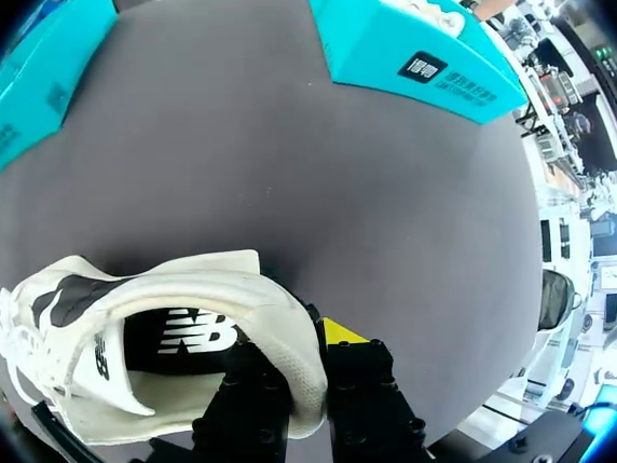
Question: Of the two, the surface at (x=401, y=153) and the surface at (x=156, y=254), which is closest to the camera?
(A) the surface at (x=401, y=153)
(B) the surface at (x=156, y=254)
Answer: B

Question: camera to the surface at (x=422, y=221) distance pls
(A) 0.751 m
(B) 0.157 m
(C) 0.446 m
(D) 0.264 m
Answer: D

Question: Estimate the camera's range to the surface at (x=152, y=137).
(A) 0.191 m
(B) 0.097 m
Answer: A

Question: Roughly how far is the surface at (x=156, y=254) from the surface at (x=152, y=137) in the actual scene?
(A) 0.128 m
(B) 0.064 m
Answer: A

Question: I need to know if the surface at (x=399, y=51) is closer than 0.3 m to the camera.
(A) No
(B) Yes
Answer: B

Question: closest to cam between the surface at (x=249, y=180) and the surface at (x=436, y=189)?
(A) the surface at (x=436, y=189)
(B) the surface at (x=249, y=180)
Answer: B

